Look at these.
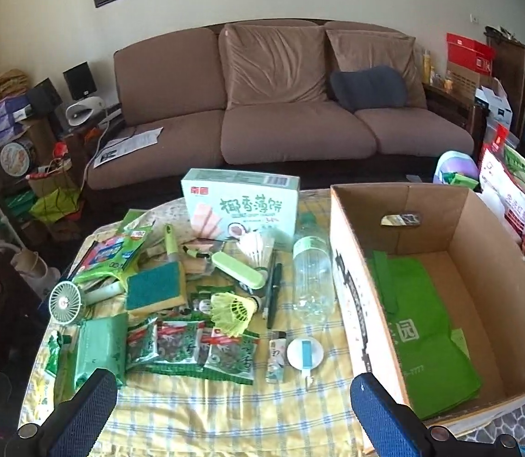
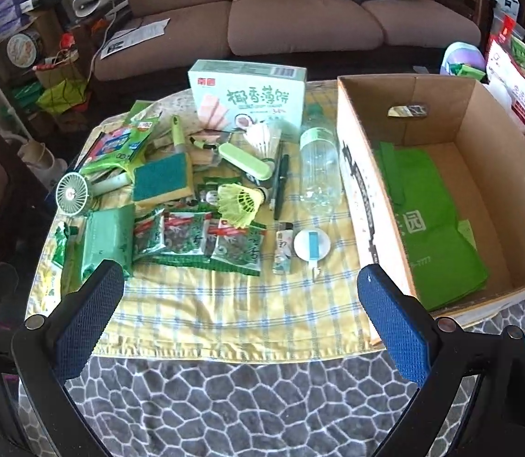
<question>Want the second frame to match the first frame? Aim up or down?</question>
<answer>Up</answer>
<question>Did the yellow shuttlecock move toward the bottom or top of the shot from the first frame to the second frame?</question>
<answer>Top</answer>
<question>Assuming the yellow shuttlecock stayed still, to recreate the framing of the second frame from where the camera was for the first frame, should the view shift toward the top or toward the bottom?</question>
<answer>Toward the bottom</answer>
